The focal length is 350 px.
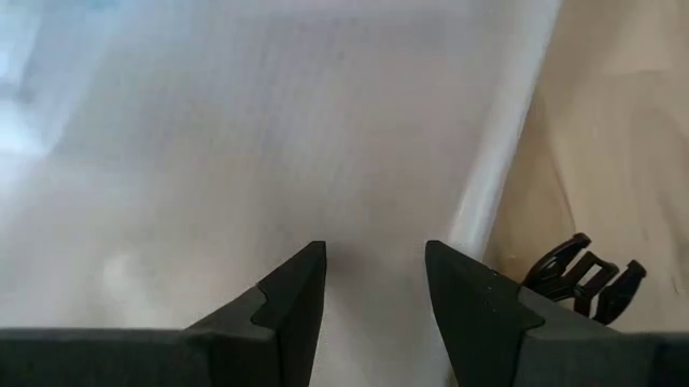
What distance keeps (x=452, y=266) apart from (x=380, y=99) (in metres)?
0.058

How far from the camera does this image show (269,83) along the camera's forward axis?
4.59 inches

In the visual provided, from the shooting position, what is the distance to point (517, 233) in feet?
0.355

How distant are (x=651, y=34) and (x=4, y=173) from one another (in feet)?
0.732

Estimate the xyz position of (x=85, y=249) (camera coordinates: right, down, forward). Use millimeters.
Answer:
(-86, 18, 113)

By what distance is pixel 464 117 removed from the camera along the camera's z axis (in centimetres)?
11.3

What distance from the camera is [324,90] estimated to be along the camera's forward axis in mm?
115

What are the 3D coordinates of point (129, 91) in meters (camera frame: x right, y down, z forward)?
(-0.075, -0.036, 0.119)

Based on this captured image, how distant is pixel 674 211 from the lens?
0.107 metres

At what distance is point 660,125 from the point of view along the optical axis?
111 millimetres

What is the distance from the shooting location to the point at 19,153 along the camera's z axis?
0.387 ft

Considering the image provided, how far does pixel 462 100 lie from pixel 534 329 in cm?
7.8

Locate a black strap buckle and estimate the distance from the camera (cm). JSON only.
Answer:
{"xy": [588, 282], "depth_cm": 10.5}

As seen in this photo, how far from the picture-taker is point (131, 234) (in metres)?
0.113

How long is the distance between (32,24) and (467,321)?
0.173m
